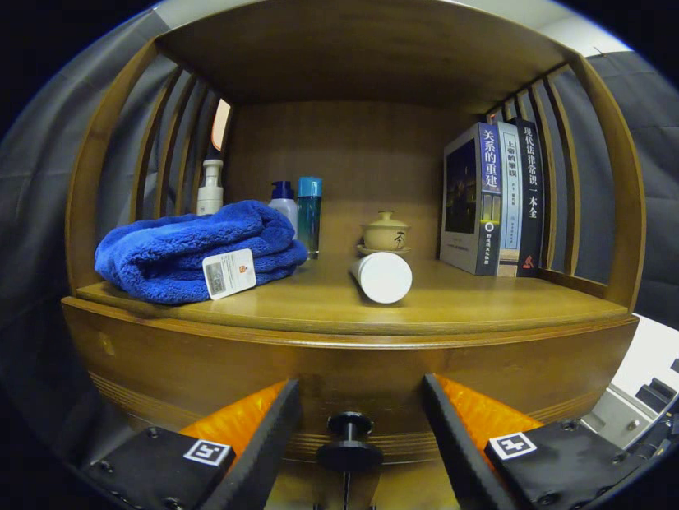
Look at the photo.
Question: Edge to edge, how wide is the white cylinder near <382, 275>?
Answer: That'd be about 0.038 meters.

Question: I'm trying to tell which is farther from the camera, the white cylinder near <382, 275> or the blue towel near <152, 251>.
Answer: The white cylinder is farther.

